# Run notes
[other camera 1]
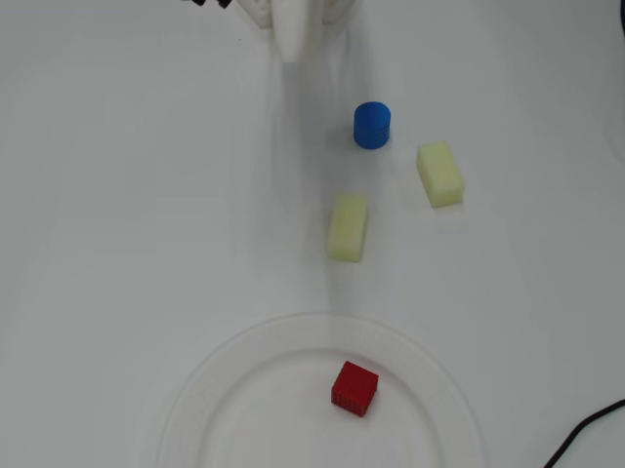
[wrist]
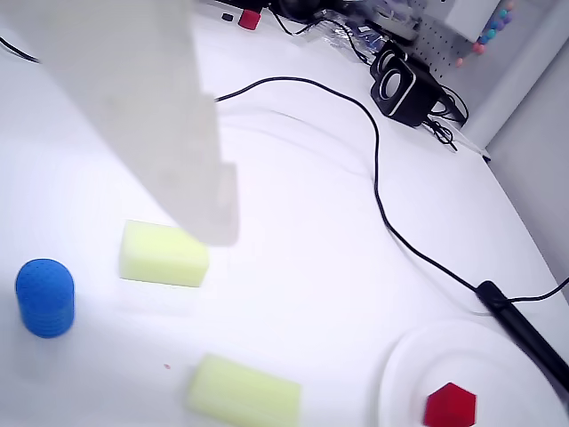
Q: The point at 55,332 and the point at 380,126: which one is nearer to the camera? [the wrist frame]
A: the point at 55,332
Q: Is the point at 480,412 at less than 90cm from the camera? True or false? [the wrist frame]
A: true
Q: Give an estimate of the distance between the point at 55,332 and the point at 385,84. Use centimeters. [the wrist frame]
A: 60.5cm
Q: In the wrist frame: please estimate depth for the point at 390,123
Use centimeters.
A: 80.1cm
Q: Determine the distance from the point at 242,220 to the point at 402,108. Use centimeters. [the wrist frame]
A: 37.8cm
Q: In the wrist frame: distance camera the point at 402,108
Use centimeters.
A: 79.0cm
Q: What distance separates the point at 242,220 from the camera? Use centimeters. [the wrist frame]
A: 49.5cm
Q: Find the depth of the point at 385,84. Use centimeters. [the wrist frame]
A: 81.8cm
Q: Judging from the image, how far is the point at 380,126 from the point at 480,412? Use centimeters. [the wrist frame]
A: 43.8cm
